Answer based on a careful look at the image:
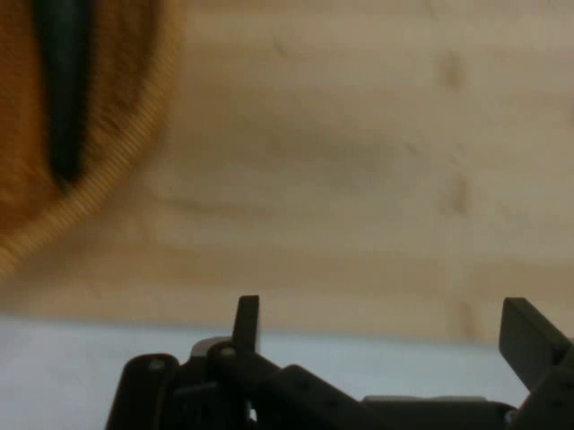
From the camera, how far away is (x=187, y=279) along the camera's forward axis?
33.2cm

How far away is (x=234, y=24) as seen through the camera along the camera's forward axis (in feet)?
1.124

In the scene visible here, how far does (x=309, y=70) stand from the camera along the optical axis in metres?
0.336

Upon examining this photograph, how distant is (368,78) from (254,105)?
7.2 centimetres

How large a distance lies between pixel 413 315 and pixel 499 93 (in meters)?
0.142

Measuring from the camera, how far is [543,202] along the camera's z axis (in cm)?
31.8

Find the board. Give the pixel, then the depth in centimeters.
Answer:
(360, 161), 32.9 centimeters

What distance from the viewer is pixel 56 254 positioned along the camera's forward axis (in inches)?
13.38

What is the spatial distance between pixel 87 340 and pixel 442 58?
27.6cm

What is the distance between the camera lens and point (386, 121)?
1.080 feet

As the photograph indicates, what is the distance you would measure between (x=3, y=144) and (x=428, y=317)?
0.274 m

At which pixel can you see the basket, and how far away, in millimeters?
(108, 179), 281 millimeters

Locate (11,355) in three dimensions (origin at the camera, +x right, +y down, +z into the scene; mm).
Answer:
(-171, 87, 338)

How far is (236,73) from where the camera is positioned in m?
0.340

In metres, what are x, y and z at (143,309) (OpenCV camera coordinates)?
(-0.088, 0.058, 0.333)

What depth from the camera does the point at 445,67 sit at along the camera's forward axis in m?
0.329
